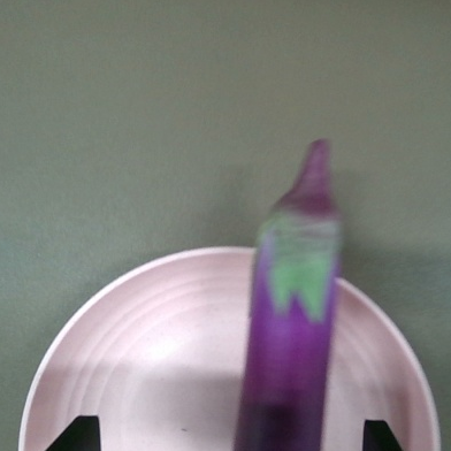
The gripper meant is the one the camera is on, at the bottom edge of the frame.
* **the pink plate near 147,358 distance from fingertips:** 82 mm
